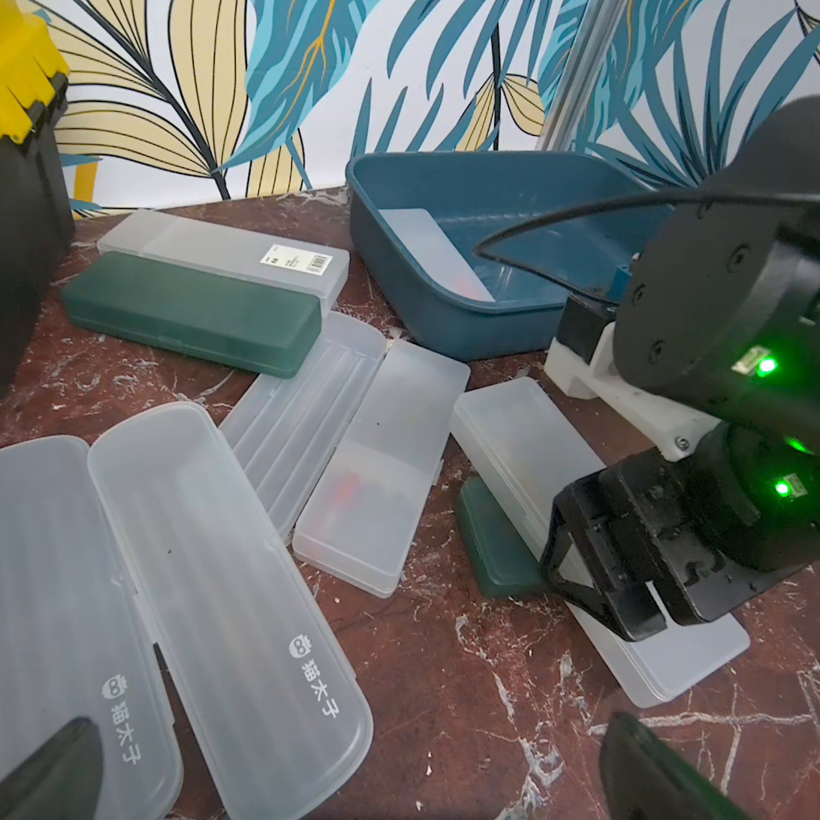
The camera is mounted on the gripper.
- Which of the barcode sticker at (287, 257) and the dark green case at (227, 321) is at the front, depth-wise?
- The dark green case.
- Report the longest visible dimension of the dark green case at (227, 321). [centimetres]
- 19.9 centimetres.
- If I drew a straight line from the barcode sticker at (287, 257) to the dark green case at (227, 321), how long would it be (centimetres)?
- 9.8 centimetres.
